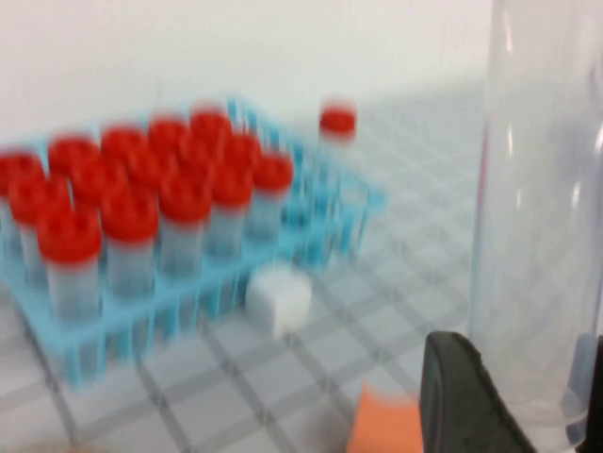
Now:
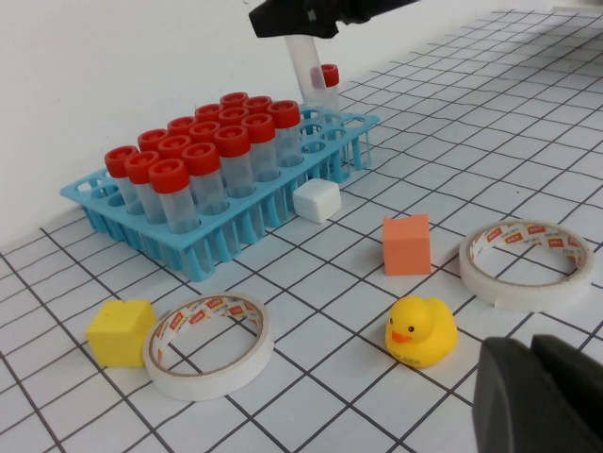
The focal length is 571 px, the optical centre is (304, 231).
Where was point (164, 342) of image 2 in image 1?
out of view
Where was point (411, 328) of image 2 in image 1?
out of view
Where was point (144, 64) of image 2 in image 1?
[109, 27]
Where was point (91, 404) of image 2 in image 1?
out of view
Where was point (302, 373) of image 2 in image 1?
out of view
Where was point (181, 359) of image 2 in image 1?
out of view
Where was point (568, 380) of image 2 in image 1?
on the gripper
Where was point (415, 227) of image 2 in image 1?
[407, 415]
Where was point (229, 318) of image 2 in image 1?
out of view
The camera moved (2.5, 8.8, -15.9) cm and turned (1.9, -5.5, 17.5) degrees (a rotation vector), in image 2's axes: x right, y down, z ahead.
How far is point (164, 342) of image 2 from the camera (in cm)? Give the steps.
In image 1: out of view, so can't triangulate
Depth by eye ≈ 43.7 cm
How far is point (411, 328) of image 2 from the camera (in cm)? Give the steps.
In image 1: out of view, so can't triangulate
Depth by eye ≈ 37.8 cm
